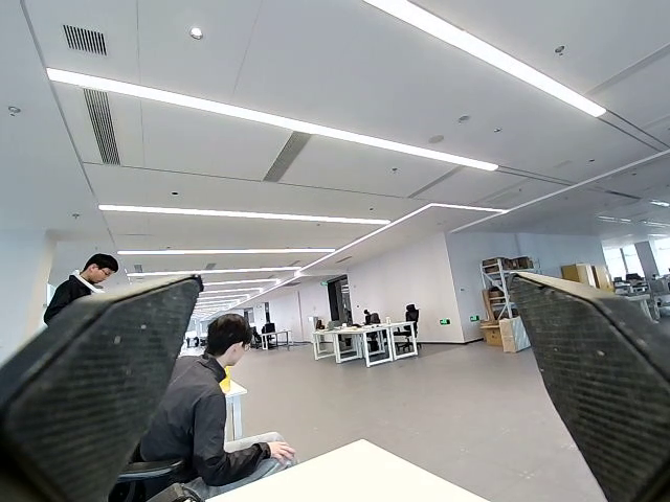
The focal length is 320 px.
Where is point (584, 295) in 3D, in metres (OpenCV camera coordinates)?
(0.050, 0.006, 0.067)

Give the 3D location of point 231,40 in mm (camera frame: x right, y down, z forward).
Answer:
(-702, -1339, 1895)

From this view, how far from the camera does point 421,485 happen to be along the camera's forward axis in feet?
2.12

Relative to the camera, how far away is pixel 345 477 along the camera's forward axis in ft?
2.36

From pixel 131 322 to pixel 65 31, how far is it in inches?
100.32

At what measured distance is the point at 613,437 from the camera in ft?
0.20

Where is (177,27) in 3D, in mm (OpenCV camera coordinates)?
(-965, -1329, 1774)

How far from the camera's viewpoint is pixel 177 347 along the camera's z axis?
0.274 ft

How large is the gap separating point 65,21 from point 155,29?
43.9 centimetres

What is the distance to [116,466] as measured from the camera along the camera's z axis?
2.44 inches

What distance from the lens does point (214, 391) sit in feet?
4.18

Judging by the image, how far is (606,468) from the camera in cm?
6.2

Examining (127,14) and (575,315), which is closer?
(575,315)

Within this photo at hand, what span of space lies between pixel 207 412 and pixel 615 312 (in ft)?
4.67

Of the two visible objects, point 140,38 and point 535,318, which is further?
point 140,38

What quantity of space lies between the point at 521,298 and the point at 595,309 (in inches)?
1.04

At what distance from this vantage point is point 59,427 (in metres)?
0.05

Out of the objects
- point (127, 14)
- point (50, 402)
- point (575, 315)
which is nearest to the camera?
point (50, 402)

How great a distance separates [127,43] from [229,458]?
225.1cm

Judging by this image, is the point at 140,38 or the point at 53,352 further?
the point at 140,38

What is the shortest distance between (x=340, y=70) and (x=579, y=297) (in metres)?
2.55

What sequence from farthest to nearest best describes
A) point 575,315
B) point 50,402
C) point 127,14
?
point 127,14 > point 575,315 > point 50,402

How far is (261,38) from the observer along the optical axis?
191.0cm
